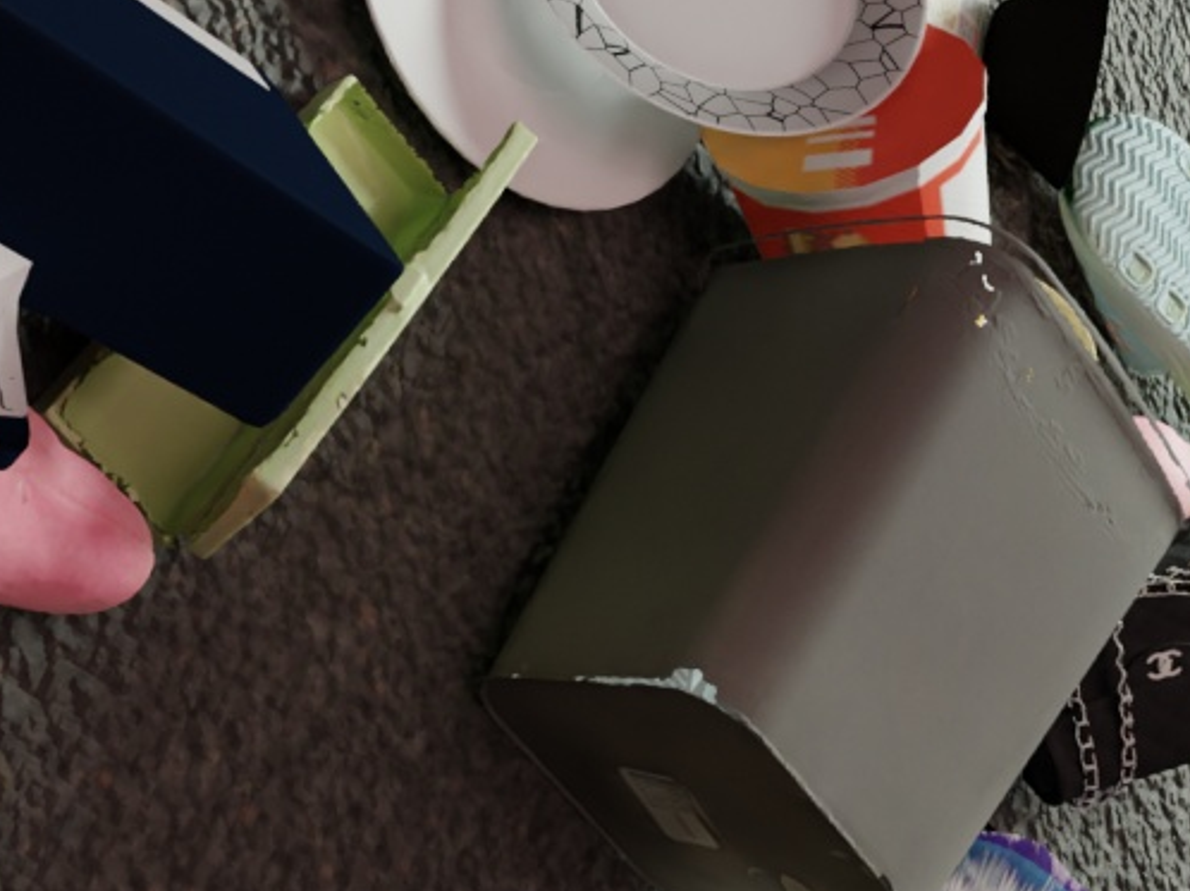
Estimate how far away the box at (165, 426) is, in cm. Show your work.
Edge pixels: (518, 124), (158, 531)
Physical size ~ 19.1 cm
Size in pixels = sqrt((518 - 158)**2 + (531 - 124)**2) = 543 px
Focal length ~ 2190 px
Distance = focal length * physical size / size in pixels = 2190 * 19.1 / 543 = 77.0 cm
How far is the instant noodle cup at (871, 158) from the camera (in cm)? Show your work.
Edge pixels: (701, 141), (986, 141)
Physical size ~ 12.7 cm
Size in pixels = 986 - 701 = 285 px
Distance = focal length * physical size / size in pixels = 2190 * 12.7 / 285 = 97.6 cm
